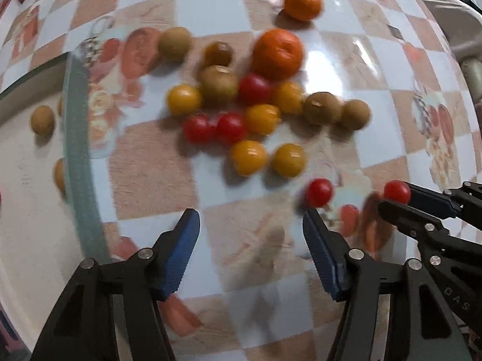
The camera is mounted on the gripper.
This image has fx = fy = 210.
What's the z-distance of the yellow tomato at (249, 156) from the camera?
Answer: 12.0 centimetres, roughly.
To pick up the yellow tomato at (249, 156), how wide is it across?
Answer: Roughly 2.0 centimetres.
